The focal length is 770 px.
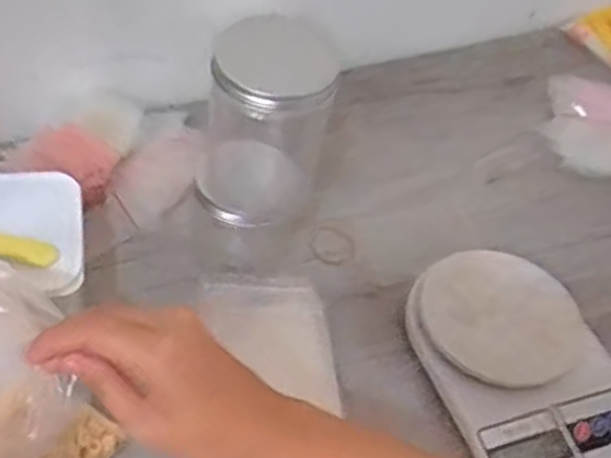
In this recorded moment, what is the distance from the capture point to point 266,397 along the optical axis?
1.191ft

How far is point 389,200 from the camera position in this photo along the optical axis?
0.828m

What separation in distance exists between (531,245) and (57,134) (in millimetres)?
485

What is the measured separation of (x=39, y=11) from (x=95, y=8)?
0.056 meters

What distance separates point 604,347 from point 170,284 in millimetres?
389

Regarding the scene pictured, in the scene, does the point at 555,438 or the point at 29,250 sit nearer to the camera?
the point at 29,250

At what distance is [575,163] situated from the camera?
887mm

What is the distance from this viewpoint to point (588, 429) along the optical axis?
0.664 metres

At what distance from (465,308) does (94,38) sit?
45.6 centimetres

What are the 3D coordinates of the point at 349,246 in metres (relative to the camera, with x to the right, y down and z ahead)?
(0.041, 0.018, 0.759)

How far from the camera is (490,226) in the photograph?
0.831 m

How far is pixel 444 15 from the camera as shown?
1099 millimetres

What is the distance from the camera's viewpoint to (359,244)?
2.514 ft

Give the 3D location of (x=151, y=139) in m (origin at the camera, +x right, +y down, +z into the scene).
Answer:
(-0.161, -0.094, 0.790)

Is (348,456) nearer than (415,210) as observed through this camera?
Yes

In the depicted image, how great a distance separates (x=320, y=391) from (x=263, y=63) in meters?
0.273

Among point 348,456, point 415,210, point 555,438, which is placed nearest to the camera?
point 348,456

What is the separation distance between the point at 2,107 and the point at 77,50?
0.098 m

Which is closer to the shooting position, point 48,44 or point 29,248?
point 29,248

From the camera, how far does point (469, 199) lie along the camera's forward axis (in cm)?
84.9

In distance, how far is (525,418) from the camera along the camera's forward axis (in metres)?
0.656

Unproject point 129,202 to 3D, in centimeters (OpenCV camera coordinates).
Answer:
(-17.1, -2.6, 73.3)

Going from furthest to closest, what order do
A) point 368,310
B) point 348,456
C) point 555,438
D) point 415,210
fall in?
point 415,210 > point 368,310 > point 555,438 > point 348,456
